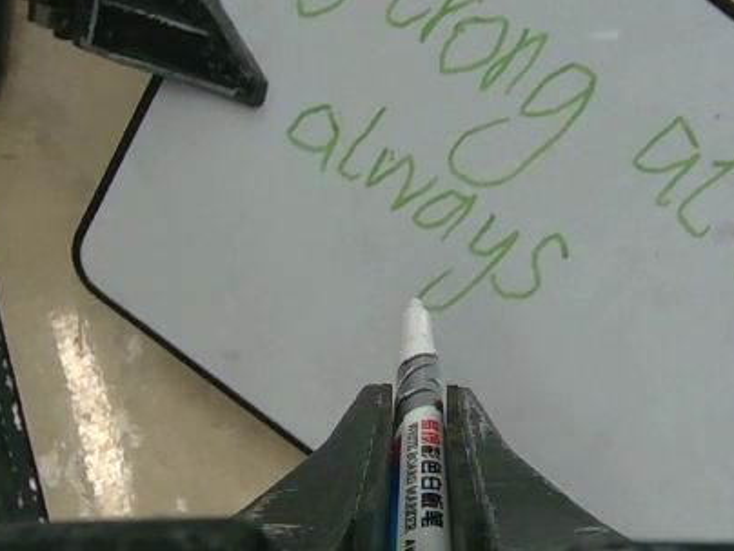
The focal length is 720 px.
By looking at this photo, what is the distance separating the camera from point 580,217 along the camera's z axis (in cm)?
30.8

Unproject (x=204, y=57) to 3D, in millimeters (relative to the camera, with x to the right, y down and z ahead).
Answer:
(-74, -100, 344)

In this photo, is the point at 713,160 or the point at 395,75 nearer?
the point at 713,160

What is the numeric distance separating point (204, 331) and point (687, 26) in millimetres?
275

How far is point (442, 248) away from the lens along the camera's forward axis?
0.335 m

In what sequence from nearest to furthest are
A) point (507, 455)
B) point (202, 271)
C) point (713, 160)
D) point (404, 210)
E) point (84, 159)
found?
1. point (507, 455)
2. point (713, 160)
3. point (404, 210)
4. point (202, 271)
5. point (84, 159)

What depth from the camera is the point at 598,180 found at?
0.998 feet

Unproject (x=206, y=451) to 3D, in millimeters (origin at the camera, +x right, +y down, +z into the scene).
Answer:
(-98, 109, 444)

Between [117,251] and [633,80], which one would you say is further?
[117,251]

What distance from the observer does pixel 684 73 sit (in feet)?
0.940

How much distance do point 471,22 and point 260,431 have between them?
27.3cm

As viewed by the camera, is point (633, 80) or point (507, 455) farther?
point (633, 80)

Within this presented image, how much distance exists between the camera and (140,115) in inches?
14.73

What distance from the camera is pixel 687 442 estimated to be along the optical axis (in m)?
0.298

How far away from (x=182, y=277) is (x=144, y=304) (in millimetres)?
30

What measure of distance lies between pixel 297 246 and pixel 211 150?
64 millimetres

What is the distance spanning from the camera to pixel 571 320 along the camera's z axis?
313 millimetres

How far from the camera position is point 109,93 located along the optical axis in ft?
1.891

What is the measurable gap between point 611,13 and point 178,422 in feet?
1.100

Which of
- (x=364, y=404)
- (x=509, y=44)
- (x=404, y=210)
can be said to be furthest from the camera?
(x=404, y=210)

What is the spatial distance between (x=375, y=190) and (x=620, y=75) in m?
0.120

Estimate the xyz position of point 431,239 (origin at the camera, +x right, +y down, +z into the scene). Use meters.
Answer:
(0.031, -0.017, 0.336)

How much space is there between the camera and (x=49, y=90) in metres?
0.575
